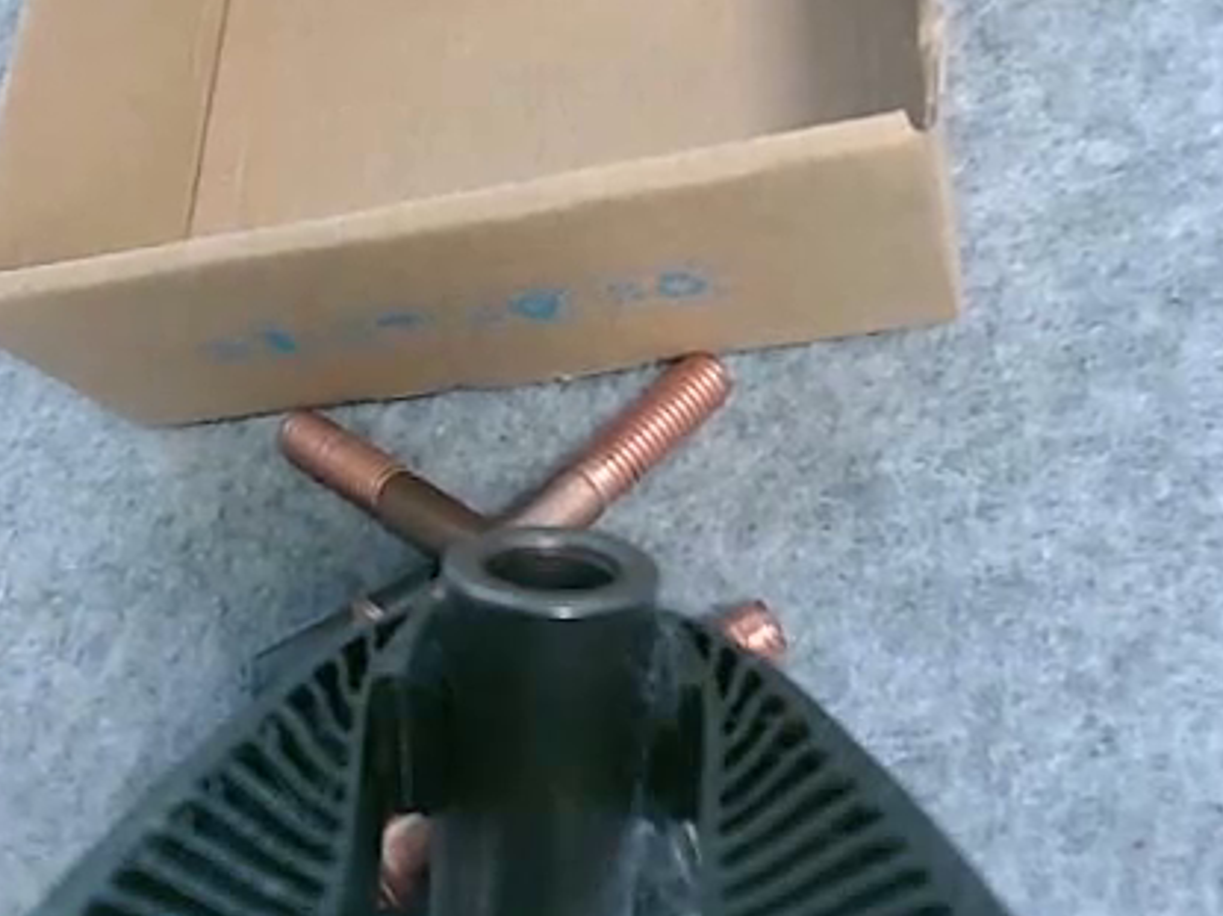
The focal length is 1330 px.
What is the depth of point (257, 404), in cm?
23.9
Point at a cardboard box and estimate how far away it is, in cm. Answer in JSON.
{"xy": [481, 22], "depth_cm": 26.5}
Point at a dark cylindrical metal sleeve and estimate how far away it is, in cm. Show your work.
Location: (540, 631)
Edges: (440, 754), (643, 754)
Apparent size = 643 − 440 = 203 px
True size ≈ 1.8 cm
Depth = focal length × true size ÷ apparent size = 1330 × 1.8 ÷ 203 = 11.8 cm
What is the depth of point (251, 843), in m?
0.093
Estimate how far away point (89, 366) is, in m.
0.225
